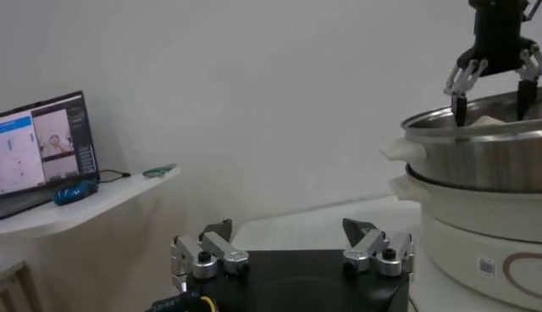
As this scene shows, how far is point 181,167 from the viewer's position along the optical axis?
0.815 m

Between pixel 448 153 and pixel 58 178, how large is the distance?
92.7cm

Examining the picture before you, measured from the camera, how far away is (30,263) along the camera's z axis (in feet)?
3.138

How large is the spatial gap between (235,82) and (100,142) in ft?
1.513

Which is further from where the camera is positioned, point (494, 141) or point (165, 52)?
point (165, 52)

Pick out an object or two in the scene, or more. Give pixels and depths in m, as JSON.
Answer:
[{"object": "steamer", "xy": [473, 152], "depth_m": 0.297}, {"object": "laptop", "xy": [42, 144], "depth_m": 0.776}]

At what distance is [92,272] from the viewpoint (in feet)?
3.029

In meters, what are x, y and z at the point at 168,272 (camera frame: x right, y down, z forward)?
(-0.336, 0.361, 0.879)

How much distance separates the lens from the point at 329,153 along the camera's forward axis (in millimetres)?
746

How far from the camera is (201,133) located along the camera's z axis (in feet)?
2.588

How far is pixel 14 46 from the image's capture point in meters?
0.826

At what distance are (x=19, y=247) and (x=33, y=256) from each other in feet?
0.197

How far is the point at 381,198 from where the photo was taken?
0.730 meters

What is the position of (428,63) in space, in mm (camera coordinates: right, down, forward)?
(373, -230, 667)

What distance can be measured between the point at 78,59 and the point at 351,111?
31.31 inches

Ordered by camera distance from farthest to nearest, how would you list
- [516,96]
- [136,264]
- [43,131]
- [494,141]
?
[136,264]
[43,131]
[516,96]
[494,141]

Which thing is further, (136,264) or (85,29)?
(136,264)

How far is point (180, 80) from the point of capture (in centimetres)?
77.1
